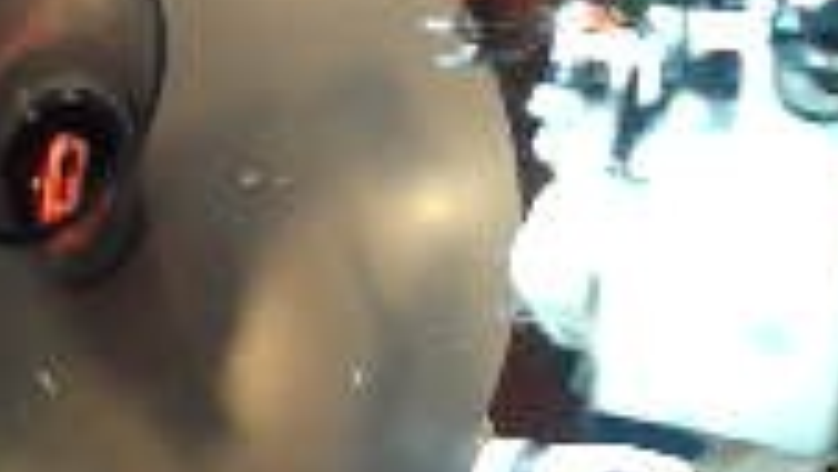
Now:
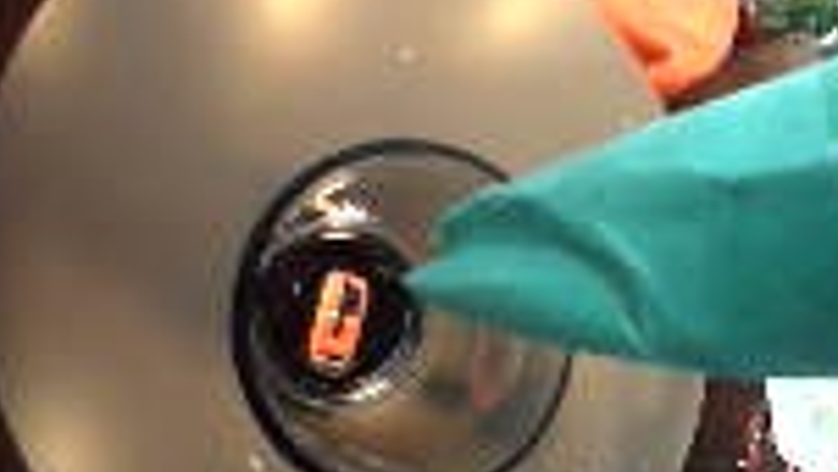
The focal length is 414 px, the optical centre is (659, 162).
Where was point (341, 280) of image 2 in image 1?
[64, 145]
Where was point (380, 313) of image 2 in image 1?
[100, 168]
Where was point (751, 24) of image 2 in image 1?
out of view
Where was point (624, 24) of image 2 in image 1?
out of view
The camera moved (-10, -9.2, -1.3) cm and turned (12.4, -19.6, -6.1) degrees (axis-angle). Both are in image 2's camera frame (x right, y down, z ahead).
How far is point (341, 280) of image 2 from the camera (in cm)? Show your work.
In image 1: (64, 145)
Lens distortion: too large to triangulate
Depth by eye ≈ 21.4 cm
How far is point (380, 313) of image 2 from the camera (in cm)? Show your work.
In image 1: (100, 168)
Lens distortion: too large to triangulate
Depth by eye ≈ 22.8 cm
